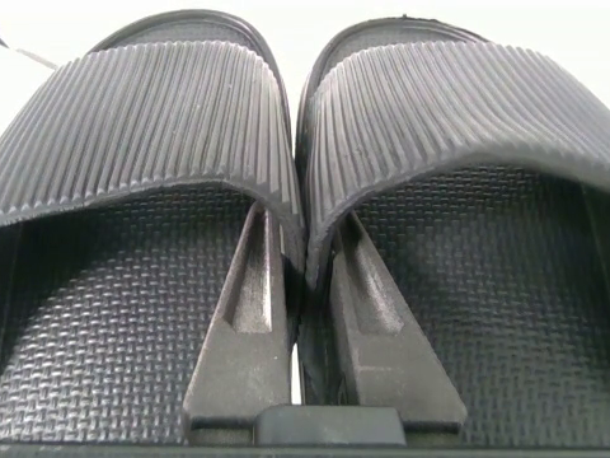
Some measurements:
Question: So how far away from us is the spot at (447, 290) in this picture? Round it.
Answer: 17 centimeters

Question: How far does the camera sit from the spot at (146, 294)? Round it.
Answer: 16 centimeters

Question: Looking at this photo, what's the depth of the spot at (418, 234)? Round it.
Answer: 18 centimeters

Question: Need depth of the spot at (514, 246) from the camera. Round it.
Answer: 18 centimeters

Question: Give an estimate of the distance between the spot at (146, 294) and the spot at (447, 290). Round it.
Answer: 12 centimeters

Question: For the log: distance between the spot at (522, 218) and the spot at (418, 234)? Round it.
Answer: 5 centimeters

